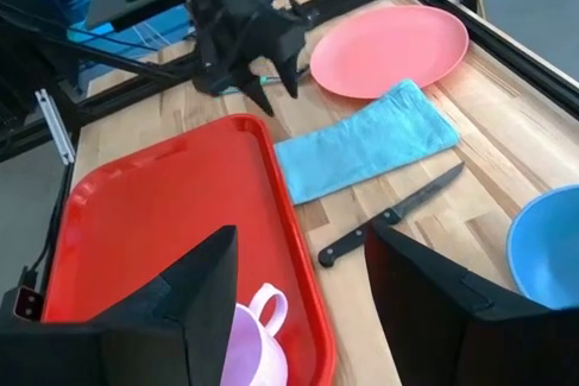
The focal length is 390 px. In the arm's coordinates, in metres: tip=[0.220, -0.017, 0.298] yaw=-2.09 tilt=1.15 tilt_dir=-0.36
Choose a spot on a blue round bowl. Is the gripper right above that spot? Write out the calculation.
Blue round bowl: at (572, 236)
Spot straight below the gripper: below the picture
Error right in the picture ≈ 0.187 m
Error up in the picture ≈ 0.138 m
Picture right, in the arm's axes = (cos(yaw), sin(yaw)) = (cos(-2.09), sin(-2.09)) = (-0.496, -0.868)
Picture up, in the arm's axes = (-sin(yaw), cos(yaw)) = (0.868, -0.496)
Move = error right * picture right + error up * picture up = 0.187 * (-0.496, -0.868) + 0.138 * (0.868, -0.496) = (0.027, -0.231) m
Goal = tip + move = (0.220, -0.017) + (0.027, -0.231) = (0.247, -0.248) m
Length of the move = sqrt(0.027^2 + (-0.231)^2) = 0.233 m
Lined up (within 0.02 m)? 0.233 >= 0.02, so no
